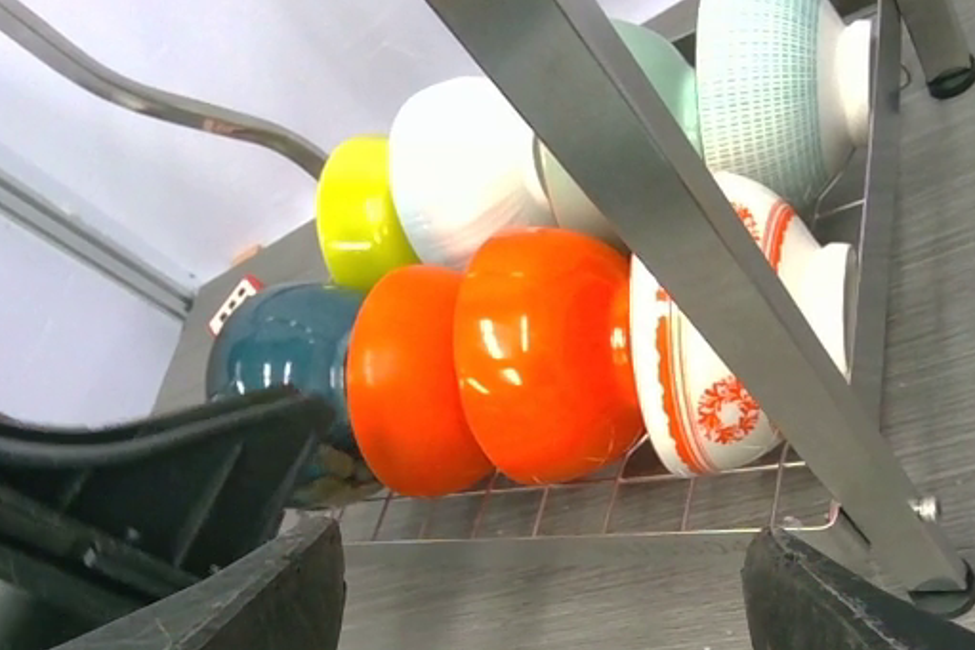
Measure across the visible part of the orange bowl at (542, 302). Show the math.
True span ≈ 9.9 cm
Opposite edges: (535, 230), (556, 480)
Span in pixels = sqrt((556 - 535)^2 + (480 - 230)^2) = 251 px
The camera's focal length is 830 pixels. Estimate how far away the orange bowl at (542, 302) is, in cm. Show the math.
Depth = focal length * true span / span in pixels = 830 * 9.9 / 251 = 32.7 cm
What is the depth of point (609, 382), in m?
0.31
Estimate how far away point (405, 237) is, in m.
0.44
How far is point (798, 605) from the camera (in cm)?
11.8
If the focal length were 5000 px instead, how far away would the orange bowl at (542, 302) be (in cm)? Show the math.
Depth = focal length * true span / span in pixels = 5000 * 9.9 / 251 = 197.2 cm
